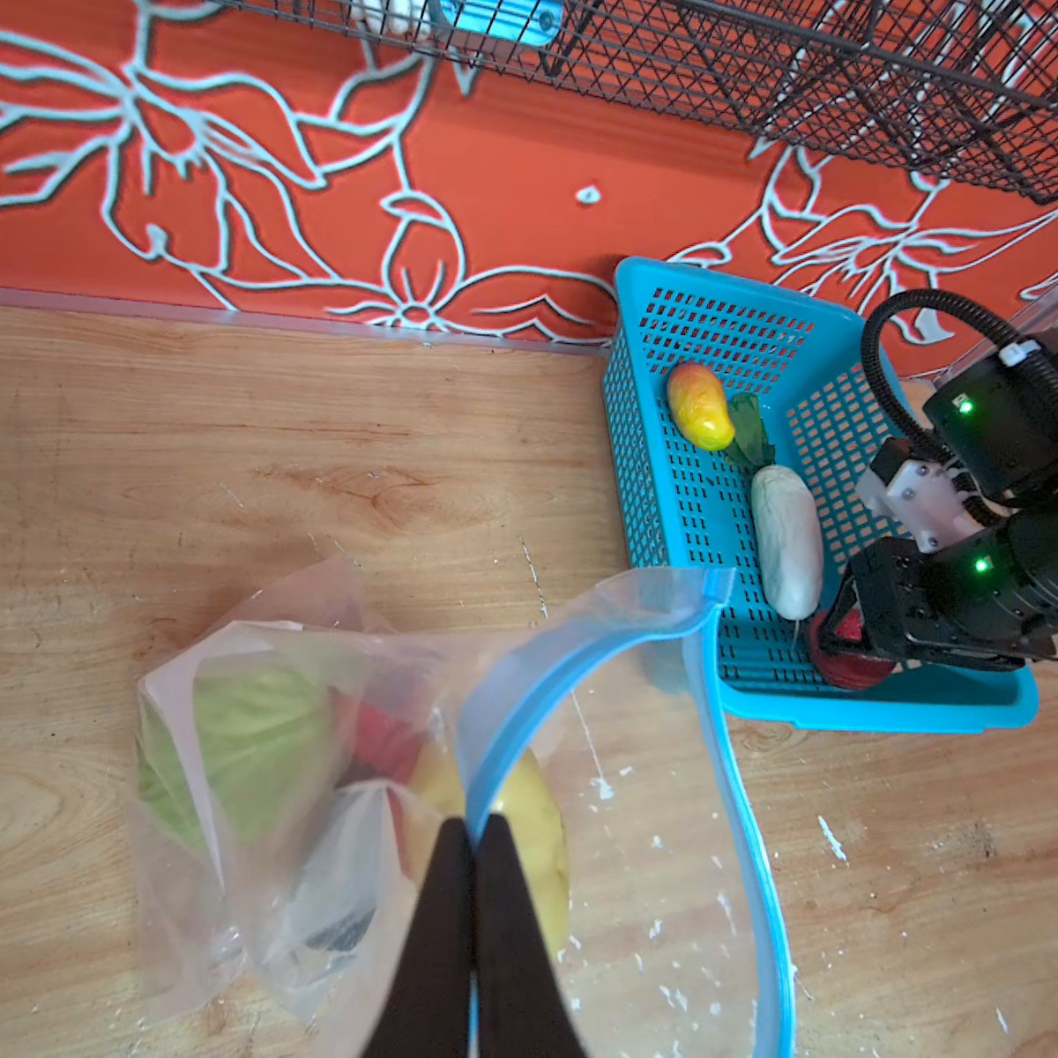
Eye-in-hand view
At its longest, the white radish near [781, 497] measures roughly 4.9 inches.
A gripper closing on the white radish near [781, 497] needs an opening of about 2.0 inches.
The camera is separated from the teal basket near [775, 339] by 22.1 inches.
